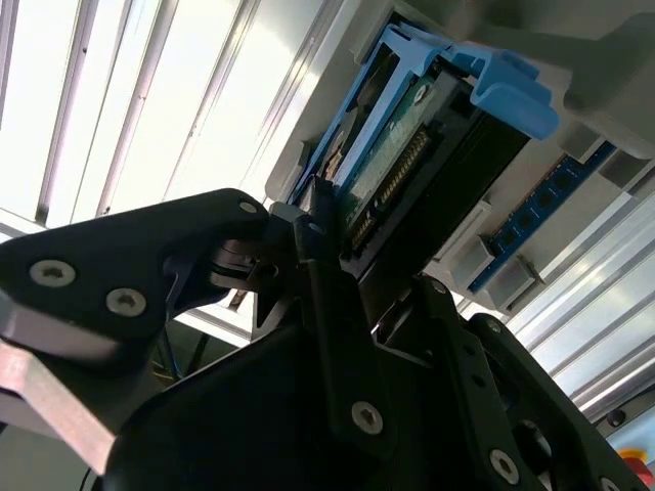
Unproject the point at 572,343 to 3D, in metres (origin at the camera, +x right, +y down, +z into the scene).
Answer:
(0.213, 0.086, 0.347)

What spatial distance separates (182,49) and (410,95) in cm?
17.2

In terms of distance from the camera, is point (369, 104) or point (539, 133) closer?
point (539, 133)

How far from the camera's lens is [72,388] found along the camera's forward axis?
0.060 meters

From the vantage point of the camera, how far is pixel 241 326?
35.3 cm

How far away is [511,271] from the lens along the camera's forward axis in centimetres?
29.7

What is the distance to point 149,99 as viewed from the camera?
255mm

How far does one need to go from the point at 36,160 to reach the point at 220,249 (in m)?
0.259

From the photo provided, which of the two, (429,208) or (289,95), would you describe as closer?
(429,208)

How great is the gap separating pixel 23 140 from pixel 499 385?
321mm

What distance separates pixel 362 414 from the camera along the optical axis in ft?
0.216

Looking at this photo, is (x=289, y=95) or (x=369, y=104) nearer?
(x=369, y=104)

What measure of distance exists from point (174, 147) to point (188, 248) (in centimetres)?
20.6

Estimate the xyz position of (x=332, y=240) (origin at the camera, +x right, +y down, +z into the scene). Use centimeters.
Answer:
(0.2, -0.1, 11.8)

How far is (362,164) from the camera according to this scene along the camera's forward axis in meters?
0.146

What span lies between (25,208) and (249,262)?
11.17 inches

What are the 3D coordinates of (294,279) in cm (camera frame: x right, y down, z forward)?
(-0.8, 0.9, 9.9)

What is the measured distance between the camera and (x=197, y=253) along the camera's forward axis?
9.3 centimetres

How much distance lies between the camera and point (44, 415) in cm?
6.4

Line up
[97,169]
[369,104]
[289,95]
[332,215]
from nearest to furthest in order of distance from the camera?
1. [332,215]
2. [369,104]
3. [289,95]
4. [97,169]

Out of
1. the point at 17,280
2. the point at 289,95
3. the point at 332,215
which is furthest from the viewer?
the point at 289,95

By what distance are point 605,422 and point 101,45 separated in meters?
0.504

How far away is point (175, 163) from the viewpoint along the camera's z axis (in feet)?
0.909
